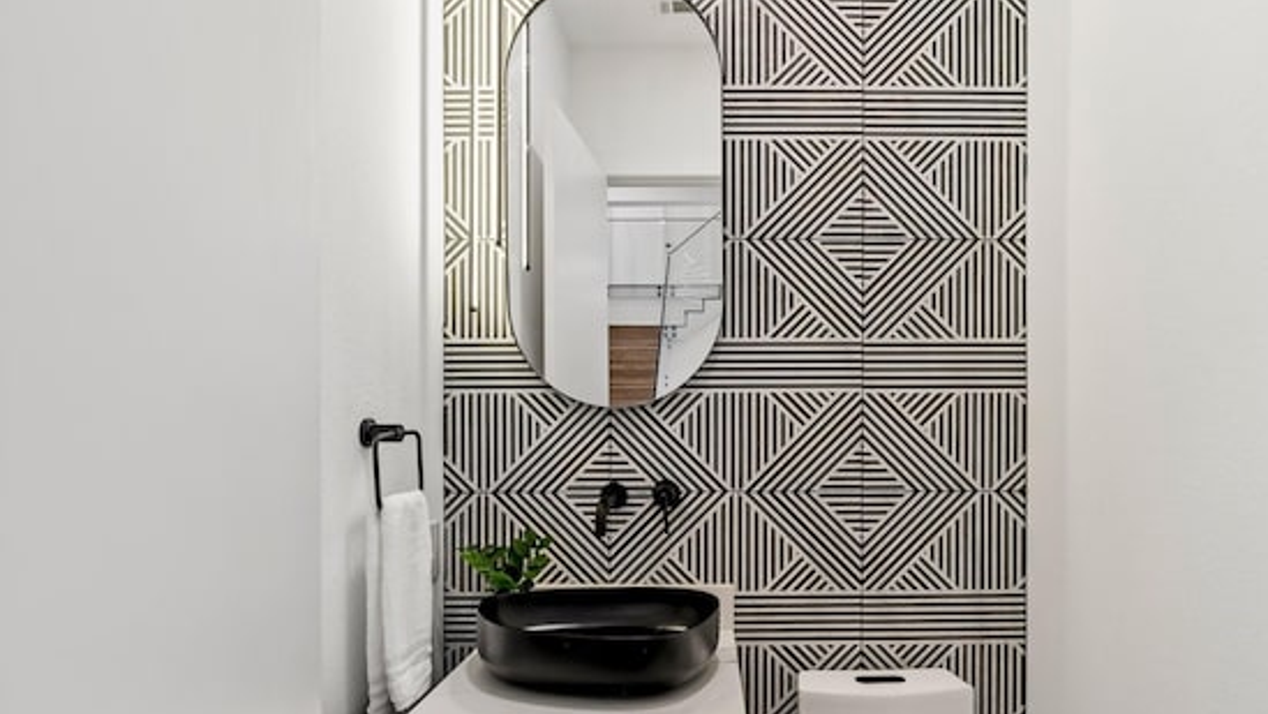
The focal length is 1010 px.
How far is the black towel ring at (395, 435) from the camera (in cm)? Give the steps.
Edge pixels: (360, 421), (381, 506)
Real span: about 14.5 cm
Span in pixels = sqrt((381 - 360)^2 + (506 - 421)^2) = 88 px
Depth = focal length * real span / span in pixels = 1010 * 14.5 / 88 = 166.4 cm
